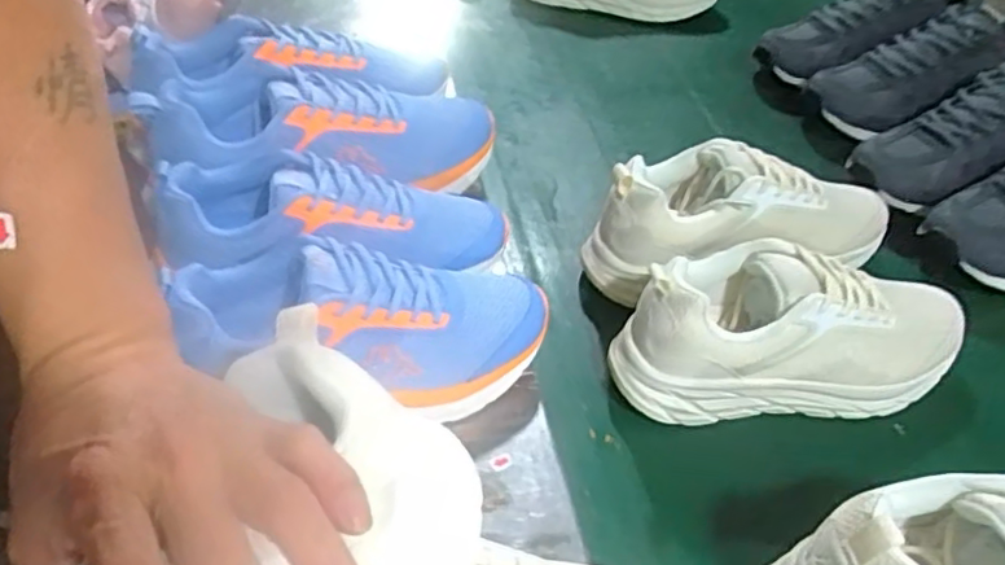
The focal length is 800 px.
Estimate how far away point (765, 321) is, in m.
0.524
